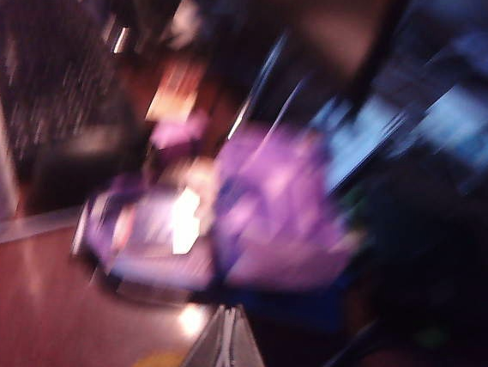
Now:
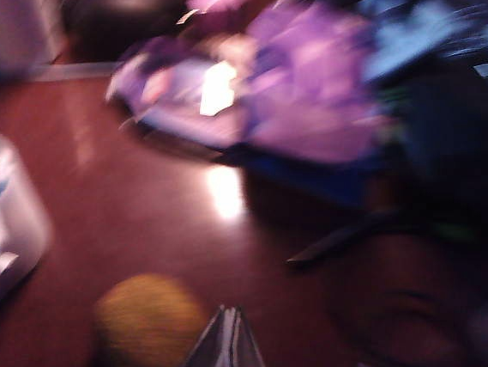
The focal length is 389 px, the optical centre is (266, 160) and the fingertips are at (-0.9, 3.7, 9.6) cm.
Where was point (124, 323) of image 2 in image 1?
out of view
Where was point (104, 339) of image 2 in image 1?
out of view
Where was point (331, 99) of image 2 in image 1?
[305, 228]
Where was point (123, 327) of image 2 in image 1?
out of view
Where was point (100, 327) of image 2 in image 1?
out of view
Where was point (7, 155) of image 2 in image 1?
out of view
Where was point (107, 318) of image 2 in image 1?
out of view
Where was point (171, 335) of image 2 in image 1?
out of view
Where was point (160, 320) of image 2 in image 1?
out of view
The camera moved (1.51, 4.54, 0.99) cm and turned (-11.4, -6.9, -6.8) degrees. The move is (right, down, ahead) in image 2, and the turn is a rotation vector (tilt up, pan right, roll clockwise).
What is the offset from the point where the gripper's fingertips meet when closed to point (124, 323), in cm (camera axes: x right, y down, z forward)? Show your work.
Same point in image 1: out of view, so can't triangulate
Depth by eye ~ 20.8 cm
Right of the camera = (x - centre x) * depth / focal length = (124 - 266) * 20.8 / 389 = -7.6 cm
Down from the camera = (y - centre y) * depth / focal length = (323 - 160) * 20.8 / 389 = 8.7 cm
From the fingertips = (right, down, depth) - fingertips = (-7.6, 8.7, 20.8) - (-0.9, 3.7, 9.6) = (-6.7, 5.0, 11.2) cm
Between the fingers? no
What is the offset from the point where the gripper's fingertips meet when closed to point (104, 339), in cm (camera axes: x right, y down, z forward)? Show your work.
Same point in image 1: out of view, so can't triangulate
Depth by eye ~ 21.1 cm
Right of the camera = (x - centre x) * depth / focal length = (104 - 266) * 21.1 / 389 = -8.8 cm
Down from the camera = (y - centre y) * depth / focal length = (339 - 160) * 21.1 / 389 = 9.7 cm
From the fingertips = (right, down, depth) - fingertips = (-8.8, 9.7, 21.1) - (-0.9, 3.7, 9.6) = (-7.9, 6.0, 11.5) cm
Between the fingers? no
